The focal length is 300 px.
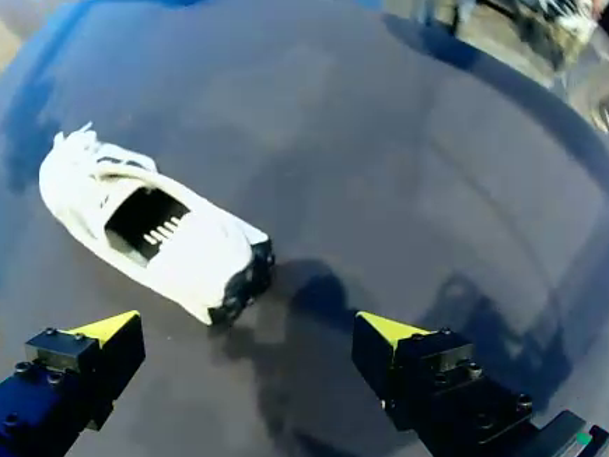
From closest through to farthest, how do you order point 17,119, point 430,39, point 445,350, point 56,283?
point 445,350 < point 56,283 < point 430,39 < point 17,119

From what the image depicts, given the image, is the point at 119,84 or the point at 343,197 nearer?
the point at 343,197

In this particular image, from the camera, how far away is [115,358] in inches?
2.88

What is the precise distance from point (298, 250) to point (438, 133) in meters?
0.190

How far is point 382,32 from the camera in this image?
0.323 metres

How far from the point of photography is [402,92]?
29.4 centimetres

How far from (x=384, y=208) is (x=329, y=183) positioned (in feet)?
0.181

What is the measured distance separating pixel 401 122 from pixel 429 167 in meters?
0.056

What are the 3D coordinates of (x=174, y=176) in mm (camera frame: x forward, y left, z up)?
(281, 133, 53)

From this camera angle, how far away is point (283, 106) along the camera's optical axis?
29.6 cm

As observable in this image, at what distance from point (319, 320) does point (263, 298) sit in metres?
0.051

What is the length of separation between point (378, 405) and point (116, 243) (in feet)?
0.810

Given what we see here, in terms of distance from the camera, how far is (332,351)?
0.230m

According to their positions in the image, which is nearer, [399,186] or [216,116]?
[399,186]

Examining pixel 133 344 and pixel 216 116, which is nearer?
pixel 133 344

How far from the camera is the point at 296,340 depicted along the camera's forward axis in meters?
0.234

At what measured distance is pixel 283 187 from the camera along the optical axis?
271 mm

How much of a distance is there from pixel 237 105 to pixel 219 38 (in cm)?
14.0

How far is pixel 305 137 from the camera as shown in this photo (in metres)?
0.284

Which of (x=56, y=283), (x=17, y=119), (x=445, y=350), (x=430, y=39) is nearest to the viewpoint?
(x=445, y=350)

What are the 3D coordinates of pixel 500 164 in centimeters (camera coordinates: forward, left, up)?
(26.6, -21.7, 6.2)

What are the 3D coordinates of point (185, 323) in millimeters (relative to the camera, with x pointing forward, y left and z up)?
(241, 103, -87)

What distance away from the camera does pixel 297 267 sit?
0.251 meters
